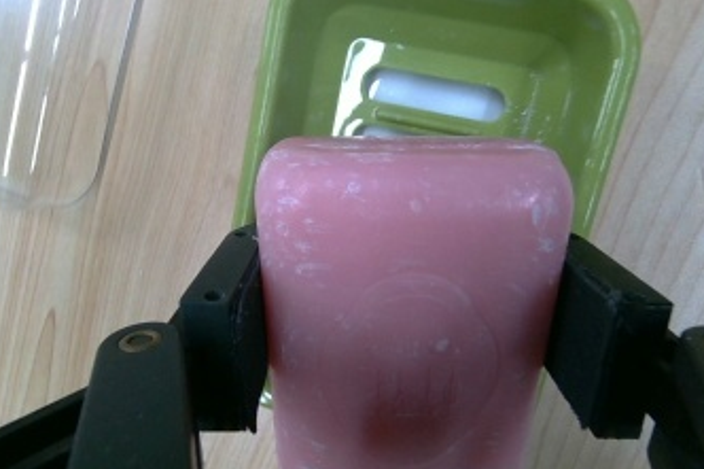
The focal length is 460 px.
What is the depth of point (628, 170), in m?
0.141
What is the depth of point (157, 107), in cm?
16.1
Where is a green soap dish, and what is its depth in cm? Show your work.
Position in the image: (456, 60)
Edge pixels: (253, 108), (622, 117)
Size in pixels = sqrt((622 - 253)^2 + (117 - 108)^2) = 369 px
Physical size ≈ 9.1 cm
Depth = focal length * physical size / size in pixels = 460 * 9.1 / 369 = 11.3 cm
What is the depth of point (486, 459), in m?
0.086
